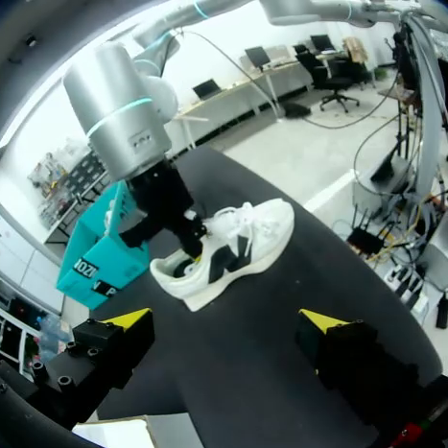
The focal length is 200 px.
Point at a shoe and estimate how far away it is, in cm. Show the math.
Location: (247, 237)
Opposite edges: (166, 291), (292, 207)
Span in pixels = sqrt((292 - 166)^2 + (291 - 207)^2) = 151 px
Physical span: about 27.7 cm
Distance from the camera = focal length * physical span / span in pixels = 200 * 27.7 / 151 = 36.7 cm
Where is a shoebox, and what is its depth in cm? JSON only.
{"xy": [101, 266], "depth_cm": 45.8}
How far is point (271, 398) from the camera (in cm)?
22.2
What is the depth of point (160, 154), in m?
0.227
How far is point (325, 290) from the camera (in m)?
0.295
